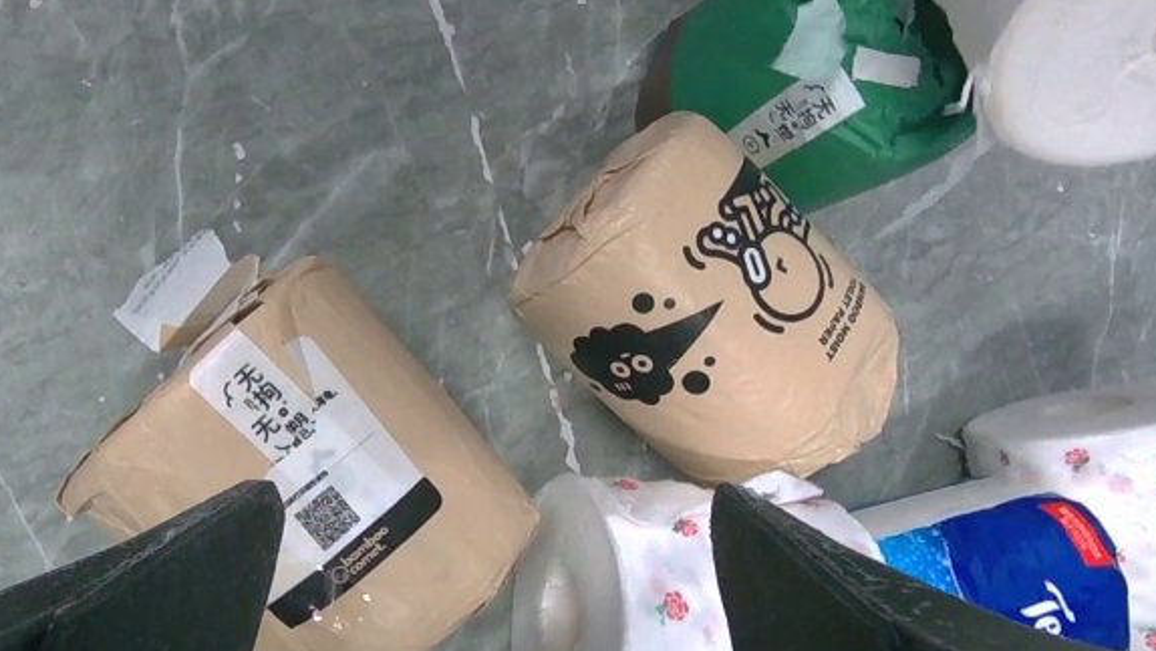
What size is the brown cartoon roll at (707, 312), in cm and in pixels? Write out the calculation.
Real span ≈ 14.0 cm
Edge pixels: (585, 190), (849, 453)
Span in pixels = √((849 − 585)² + (453 − 190)²) = 373 px
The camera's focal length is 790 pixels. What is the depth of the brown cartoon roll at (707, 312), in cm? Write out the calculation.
Depth = focal length × real span / span in pixels = 790 × 14.0 / 373 = 29.7 cm
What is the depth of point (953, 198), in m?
0.433
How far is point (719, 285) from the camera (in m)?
0.274
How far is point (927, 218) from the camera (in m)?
0.427
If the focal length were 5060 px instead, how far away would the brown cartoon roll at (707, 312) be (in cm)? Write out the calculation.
Depth = focal length × real span / span in pixels = 5060 × 14.0 / 373 = 189.9 cm
